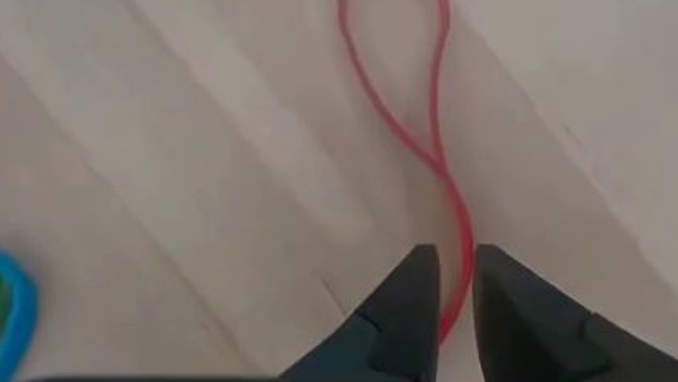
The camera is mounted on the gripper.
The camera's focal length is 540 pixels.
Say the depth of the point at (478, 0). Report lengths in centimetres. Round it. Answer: 13
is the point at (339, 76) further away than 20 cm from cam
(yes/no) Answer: no
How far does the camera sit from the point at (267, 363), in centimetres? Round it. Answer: 13
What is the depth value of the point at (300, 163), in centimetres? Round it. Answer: 13
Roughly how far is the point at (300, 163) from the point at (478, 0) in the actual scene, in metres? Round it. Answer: 0.06
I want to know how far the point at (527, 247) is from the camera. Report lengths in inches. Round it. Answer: 5
